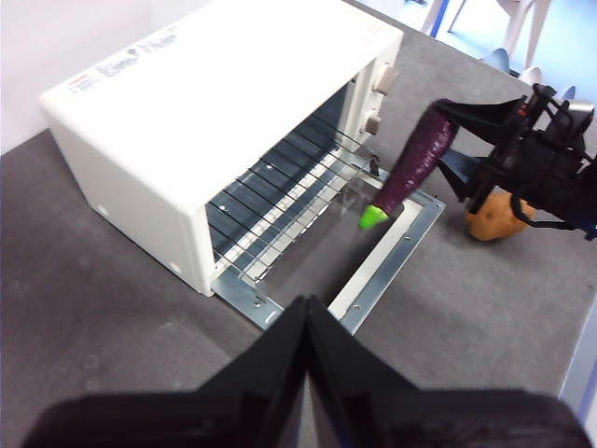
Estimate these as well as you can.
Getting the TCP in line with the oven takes ninety millimetres left and forty-six millimetres up.
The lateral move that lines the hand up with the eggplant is one hundred eighteen millimetres right.
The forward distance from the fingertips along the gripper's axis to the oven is three hundred thirty-six millimetres.
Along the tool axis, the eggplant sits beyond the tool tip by three hundred forty-nine millimetres.
